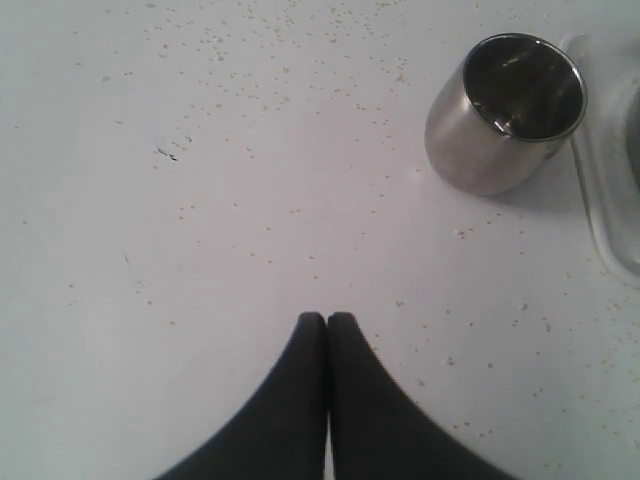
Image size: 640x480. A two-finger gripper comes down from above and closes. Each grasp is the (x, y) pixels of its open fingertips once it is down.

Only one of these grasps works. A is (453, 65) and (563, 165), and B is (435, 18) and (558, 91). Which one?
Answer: A

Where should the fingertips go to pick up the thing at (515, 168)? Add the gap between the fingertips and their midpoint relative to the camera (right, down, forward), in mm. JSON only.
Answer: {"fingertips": [[434, 74], [568, 164]], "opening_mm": 89, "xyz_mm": [102, -56, 279]}

